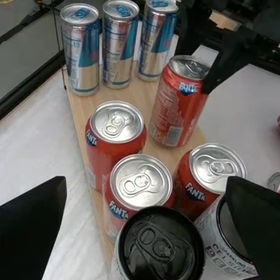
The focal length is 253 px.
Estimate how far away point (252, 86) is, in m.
0.552
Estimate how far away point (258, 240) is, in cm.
8.5
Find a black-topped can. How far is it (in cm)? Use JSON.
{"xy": [158, 242], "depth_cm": 15.7}
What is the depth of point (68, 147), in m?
0.424
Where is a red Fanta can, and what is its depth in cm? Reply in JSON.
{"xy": [138, 182], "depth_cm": 21.6}
